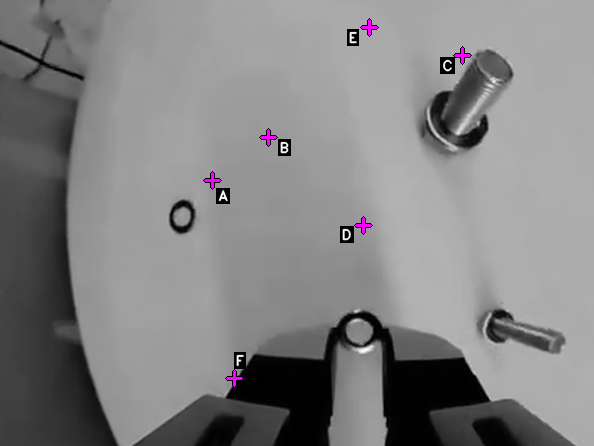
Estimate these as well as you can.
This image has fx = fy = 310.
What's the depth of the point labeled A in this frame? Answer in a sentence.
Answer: The camera is separated from the point labeled A by 7 inches.
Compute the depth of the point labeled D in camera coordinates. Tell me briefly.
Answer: The point labeled D sits 6 inches from the camera.
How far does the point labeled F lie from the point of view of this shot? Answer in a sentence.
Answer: The camera's distance to the point labeled F comes out to 6 inches.
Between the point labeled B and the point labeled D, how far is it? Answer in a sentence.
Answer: A string stretched from the point labeled D to the point labeled B would measure 3 inches.
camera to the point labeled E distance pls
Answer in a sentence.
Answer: The point labeled E appears at a camera distance of 7 inches.
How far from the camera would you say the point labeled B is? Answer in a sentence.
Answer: Along the camera's viewing axis, the point labeled B is 7 inches out.
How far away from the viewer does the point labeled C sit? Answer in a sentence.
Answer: From the lens, the point labeled C is about 7 inches away.
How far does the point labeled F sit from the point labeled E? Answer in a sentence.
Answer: Measured in 3D, the distance from the point labeled E to the point labeled F is 9 inches.
